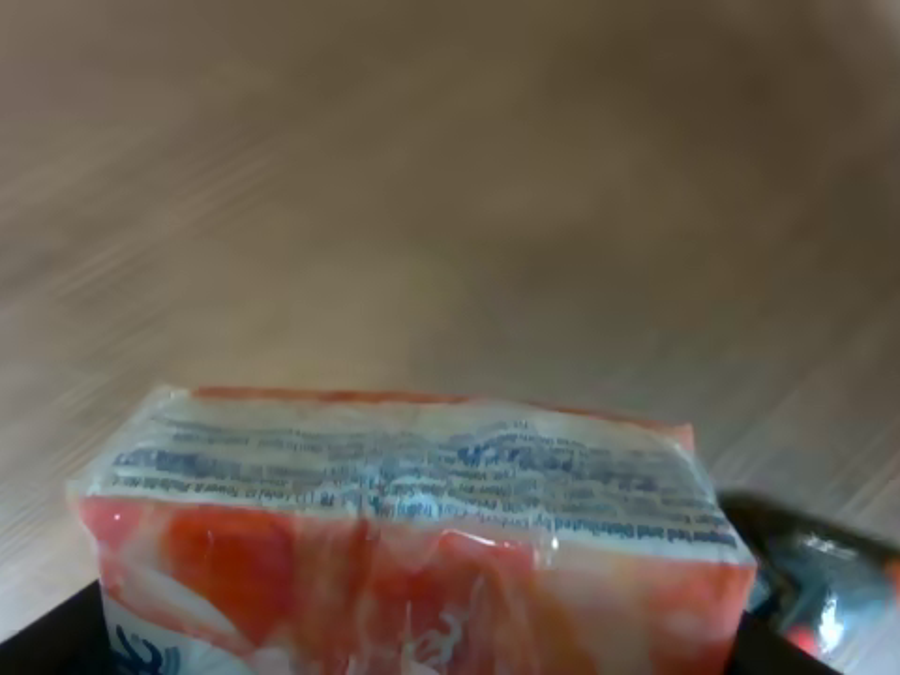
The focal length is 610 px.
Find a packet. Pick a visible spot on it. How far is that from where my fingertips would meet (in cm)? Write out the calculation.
Where the fingertips would meet: at (401, 558), depth ≈ 9.5 cm
Packet: at (347, 533), depth ≈ 6.2 cm
Forward = object depth - fingertip depth = 6.2 - 9.5 = -3.3 cm
Right of the fingertips ≈ -0.5 cm
Down from the fingertips ≈ -1.5 cm
Total distance = √(forward² + right² + down²) = √((-3.3)² + (-0.5)² + (-1.5)²) = 3.7 cm
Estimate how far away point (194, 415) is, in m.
0.079
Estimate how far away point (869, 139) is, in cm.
23.3
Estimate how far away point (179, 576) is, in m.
0.063
